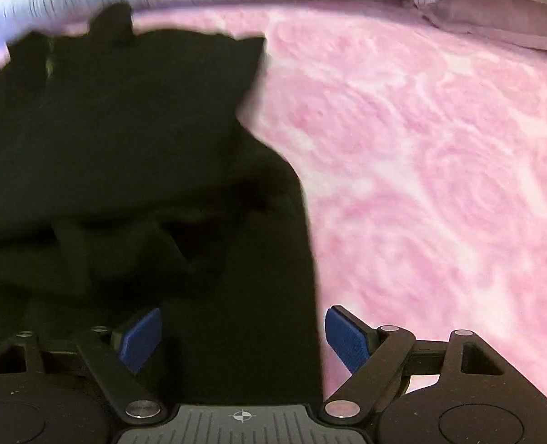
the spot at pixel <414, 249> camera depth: 20 cm
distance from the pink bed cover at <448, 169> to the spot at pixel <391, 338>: 20 cm
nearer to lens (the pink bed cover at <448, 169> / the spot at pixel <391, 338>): the spot at pixel <391, 338>
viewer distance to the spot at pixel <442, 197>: 22 cm
